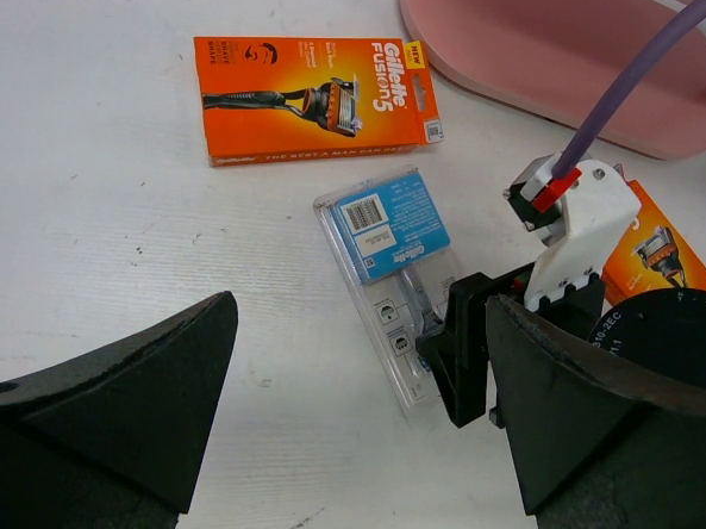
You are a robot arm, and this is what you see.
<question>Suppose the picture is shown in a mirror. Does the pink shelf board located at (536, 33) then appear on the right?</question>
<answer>no</answer>
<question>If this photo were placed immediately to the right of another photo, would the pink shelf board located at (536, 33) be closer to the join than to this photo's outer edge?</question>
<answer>no</answer>
